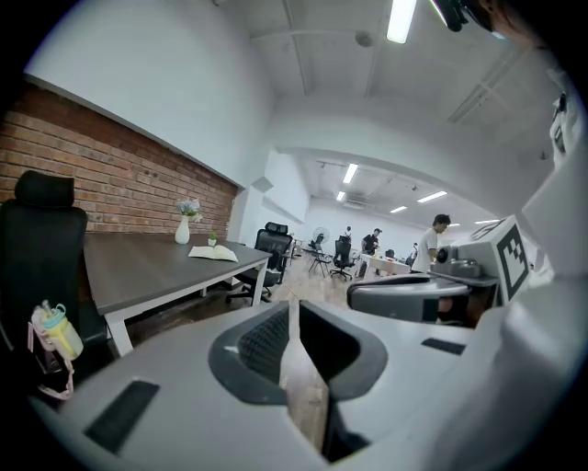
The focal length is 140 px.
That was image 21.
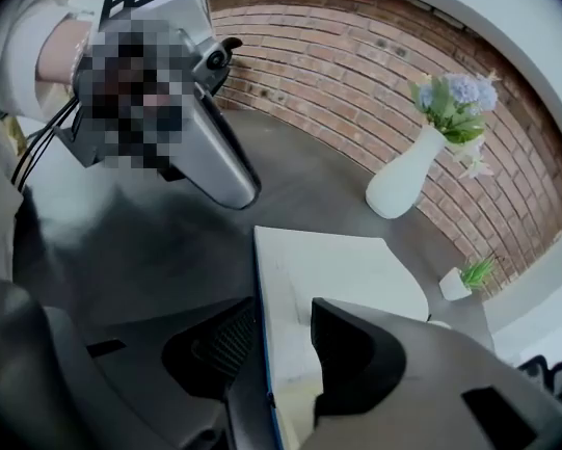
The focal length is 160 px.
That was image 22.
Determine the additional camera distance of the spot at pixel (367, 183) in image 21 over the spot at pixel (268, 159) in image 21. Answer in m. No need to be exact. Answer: 2.5 m
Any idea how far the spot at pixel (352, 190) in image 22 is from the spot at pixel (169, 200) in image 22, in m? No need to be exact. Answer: 0.3 m
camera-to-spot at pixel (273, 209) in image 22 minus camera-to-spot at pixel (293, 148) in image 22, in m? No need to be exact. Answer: -0.2 m
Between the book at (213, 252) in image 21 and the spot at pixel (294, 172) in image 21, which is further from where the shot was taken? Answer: the spot at pixel (294, 172) in image 21
